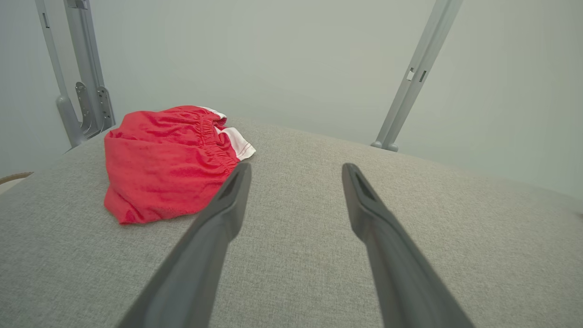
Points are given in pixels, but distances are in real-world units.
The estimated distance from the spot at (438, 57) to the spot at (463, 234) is 57.1 cm.
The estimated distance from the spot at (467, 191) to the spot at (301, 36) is 53.7 cm.
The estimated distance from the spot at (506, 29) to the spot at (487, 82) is 14.5 cm.
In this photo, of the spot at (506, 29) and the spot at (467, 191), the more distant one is the spot at (506, 29).
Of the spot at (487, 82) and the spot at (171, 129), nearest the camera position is the spot at (171, 129).
